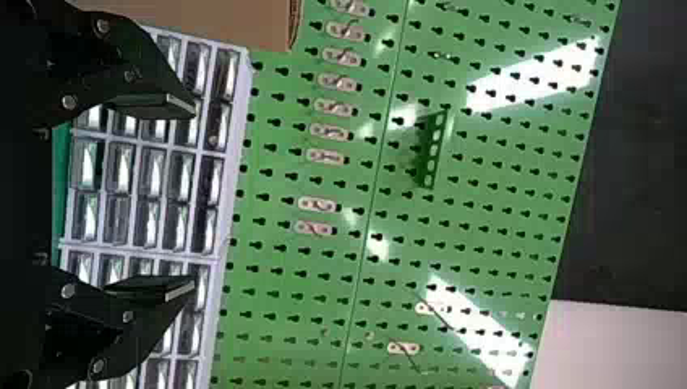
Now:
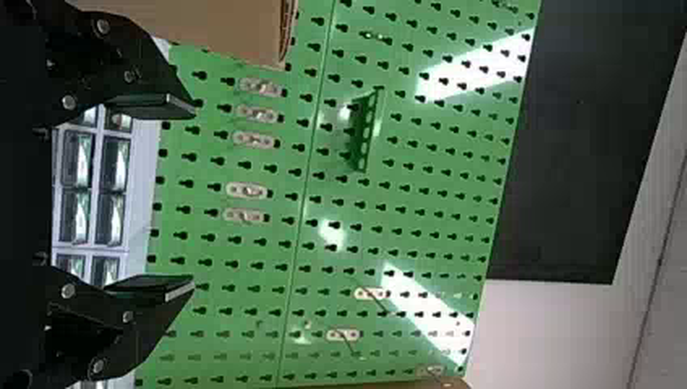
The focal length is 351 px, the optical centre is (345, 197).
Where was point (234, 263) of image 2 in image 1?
[302, 273]
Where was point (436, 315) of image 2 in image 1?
[498, 334]
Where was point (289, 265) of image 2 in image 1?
[354, 276]
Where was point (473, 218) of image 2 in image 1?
[539, 236]
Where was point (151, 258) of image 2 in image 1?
[229, 265]
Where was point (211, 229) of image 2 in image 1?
[283, 240]
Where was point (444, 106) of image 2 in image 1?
[511, 123]
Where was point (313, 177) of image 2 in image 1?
[379, 193]
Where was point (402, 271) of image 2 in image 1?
[464, 288]
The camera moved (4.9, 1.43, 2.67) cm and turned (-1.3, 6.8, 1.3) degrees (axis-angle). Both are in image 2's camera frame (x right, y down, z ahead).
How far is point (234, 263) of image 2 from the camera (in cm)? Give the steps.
Same point in image 1: (302, 273)
Lens distortion: small
Corrected for the turn = (302, 273) rotated by (1.3, -6.8, -1.3) degrees = (261, 268)
Disparity in x = 261 - 234 = 27 px
Pixels from centre = 261 - 345 = -84 px
Depth = (focal length * move right - pixels from centre * move ahead) / disparity = (351 * 4.9 - (-84) * 2.67) / 27 = (1719.9 - (-224.28)) / 27 = 1944.18 / 27 = 72.0 cm
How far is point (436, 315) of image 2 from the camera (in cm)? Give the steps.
Same point in image 1: (498, 334)
Lens distortion: small
Corrected for the turn = (498, 334) rotated by (1.3, -6.8, -1.3) degrees = (452, 316)
Disparity in x = 452 - 436 = 16 px
Pixels from centre = 452 - 345 = 107 px
Depth = (focal length * move right - pixels from centre * move ahead) / disparity = (351 * 4.9 - 107 * 2.67) / 16 = (1719.9 - 285.69) / 16 = 1434.21 / 16 = 89.6 cm
